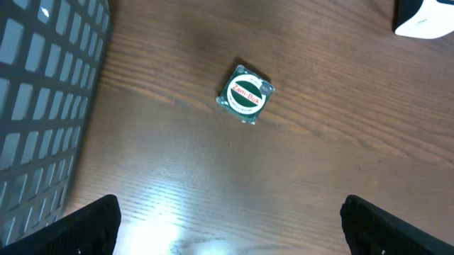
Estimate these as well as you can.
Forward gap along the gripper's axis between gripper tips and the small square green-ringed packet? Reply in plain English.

Looking down the gripper's axis, the fingertips are behind the small square green-ringed packet by 24 centimeters.

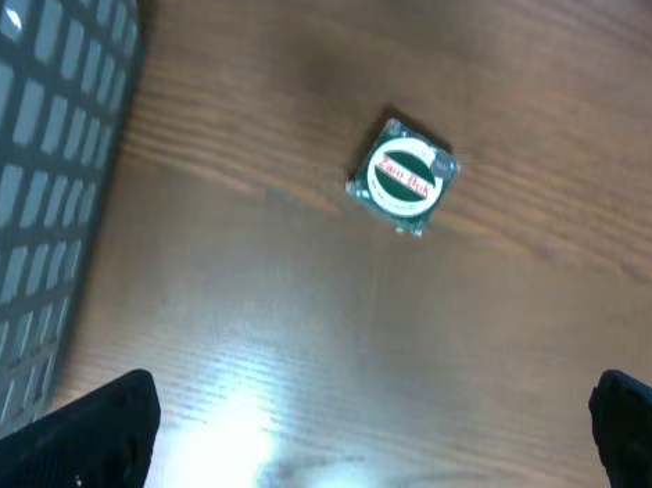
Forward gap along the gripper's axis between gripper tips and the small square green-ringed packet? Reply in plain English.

Looking down the gripper's axis, the fingertips are behind the small square green-ringed packet by 24 centimeters.

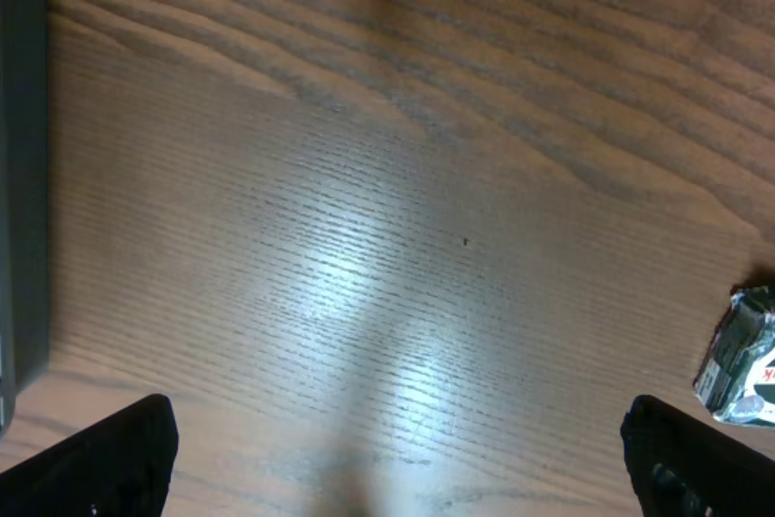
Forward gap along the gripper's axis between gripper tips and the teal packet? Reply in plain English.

Looking down the gripper's axis, the fingertips are behind the teal packet by 10 centimeters.

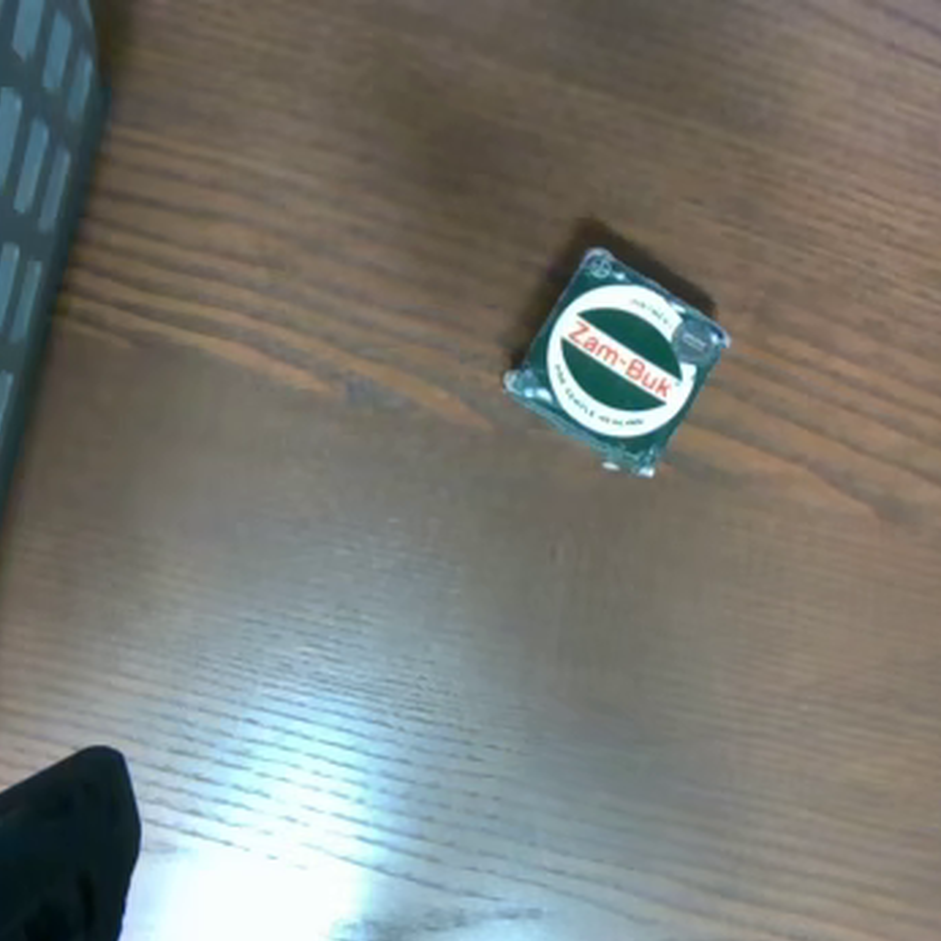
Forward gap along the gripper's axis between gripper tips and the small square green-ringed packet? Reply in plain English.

Looking down the gripper's axis, the fingertips are behind the small square green-ringed packet by 24 centimeters.

